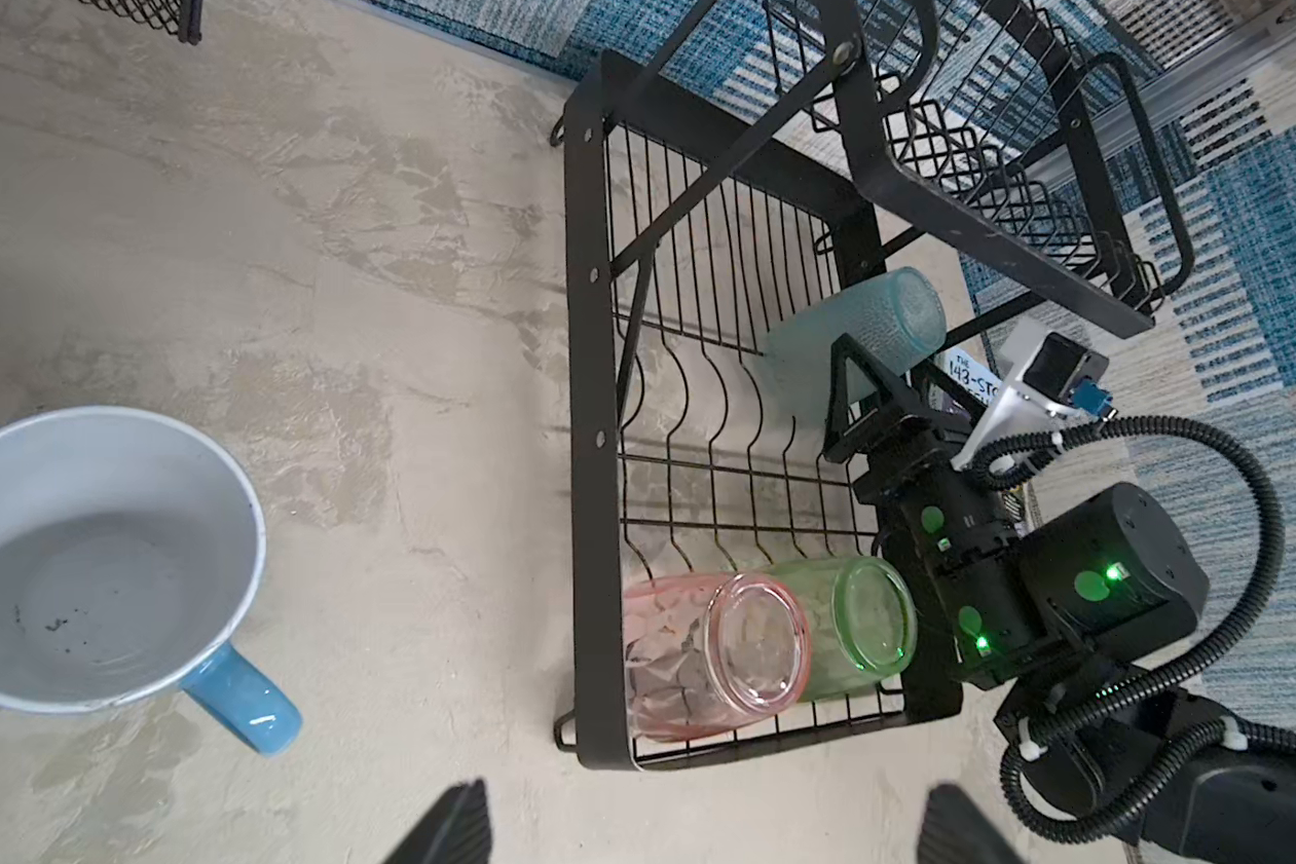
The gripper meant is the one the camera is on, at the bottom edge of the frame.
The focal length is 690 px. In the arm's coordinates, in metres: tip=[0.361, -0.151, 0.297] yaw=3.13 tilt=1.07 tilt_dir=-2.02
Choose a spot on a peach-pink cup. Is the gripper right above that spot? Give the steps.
Peach-pink cup: pixel (706, 649)
Spot straight below the gripper: (307, 802)
Gap right in the image ~ 0.127 m
Gap up in the image ~ 0.057 m
Image right, in the arm's axes = (cos(yaw), sin(yaw)) = (cos(3.13), sin(3.13)) = (-1.000, 0.012)
Image up, in the arm's axes = (-sin(yaw), cos(yaw)) = (-0.012, -1.000)
Move = gap right * image right + gap up * image up = 0.127 * (-1.000, 0.012) + 0.057 * (-0.012, -1.000) = (-0.128, -0.055) m
Goal = tip + move = (0.361, -0.151) + (-0.128, -0.055) = (0.233, -0.206) m
Length of the move = sqrt((-0.128)**2 + (-0.055)**2) = 0.139 m
Lined up (within 0.02 m)? 0.139 >= 0.02, so no
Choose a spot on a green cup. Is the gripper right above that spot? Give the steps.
Green cup: pixel (861, 617)
Spot straight below the gripper: (307, 802)
Gap right in the image ~ 0.230 m
Gap up in the image ~ 0.083 m
Image right, in the arm's axes = (cos(yaw), sin(yaw)) = (cos(3.13), sin(3.13)) = (-1.000, 0.012)
Image up, in the arm's axes = (-sin(yaw), cos(yaw)) = (-0.012, -1.000)
Move = gap right * image right + gap up * image up = 0.230 * (-1.000, 0.012) + 0.083 * (-0.012, -1.000) = (-0.231, -0.080) m
Goal = tip + move = (0.361, -0.151) + (-0.231, -0.080) = (0.130, -0.231) m
Length of the move = sqrt((-0.231)**2 + (-0.080)**2) = 0.244 m
Lined up (within 0.02 m)? 0.244 >= 0.02, so no
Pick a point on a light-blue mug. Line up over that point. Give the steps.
Light-blue mug: pixel (77, 559)
Spot straight below the gripper: (307, 802)
Gap right in the image ~ -0.102 m
Gap up in the image ~ 0.081 m
Image right, in the arm's axes = (cos(yaw), sin(yaw)) = (cos(3.13), sin(3.13)) = (-1.000, 0.012)
Image up, in the arm's axes = (-sin(yaw), cos(yaw)) = (-0.012, -1.000)
Move = gap right * image right + gap up * image up = -0.102 * (-1.000, 0.012) + 0.081 * (-0.012, -1.000) = (0.101, -0.082) m
Goal = tip + move = (0.361, -0.151) + (0.101, -0.082) = (0.462, -0.233) m
Length of the move = sqrt(0.101**2 + (-0.082)**2) = 0.130 m
Lined up to begin with (within 0.02 m)? 0.130 >= 0.02, so no
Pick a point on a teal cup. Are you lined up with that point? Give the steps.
Teal cup: pixel (866, 324)
Spot straight below the gripper: (307, 802)
Gap right in the image ~ 0.256 m
Gap up in the image ~ 0.270 m
Image right, in the arm's axes = (cos(yaw), sin(yaw)) = (cos(3.13), sin(3.13)) = (-1.000, 0.012)
Image up, in the arm's axes = (-sin(yaw), cos(yaw)) = (-0.012, -1.000)
Move = gap right * image right + gap up * image up = 0.256 * (-1.000, 0.012) + 0.270 * (-0.012, -1.000) = (-0.259, -0.267) m
Goal = tip + move = (0.361, -0.151) + (-0.259, -0.267) = (0.102, -0.418) m
Length of the move = sqrt((-0.259)**2 + (-0.267)**2) = 0.372 m
Lined up (within 0.02 m)? 0.372 >= 0.02, so no
